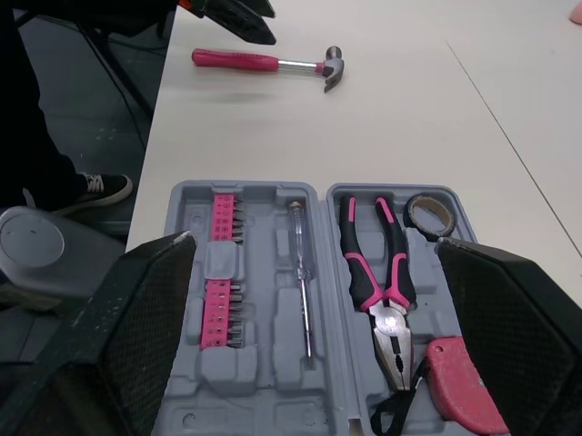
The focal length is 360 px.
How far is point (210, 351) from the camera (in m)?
0.217
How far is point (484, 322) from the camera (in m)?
0.079
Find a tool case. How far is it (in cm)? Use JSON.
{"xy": [257, 388], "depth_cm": 21.6}
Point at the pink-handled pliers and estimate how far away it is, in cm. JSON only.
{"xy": [386, 303], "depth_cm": 25.3}
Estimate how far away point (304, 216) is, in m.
0.293
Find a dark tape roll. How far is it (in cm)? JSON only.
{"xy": [423, 202], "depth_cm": 31.1}
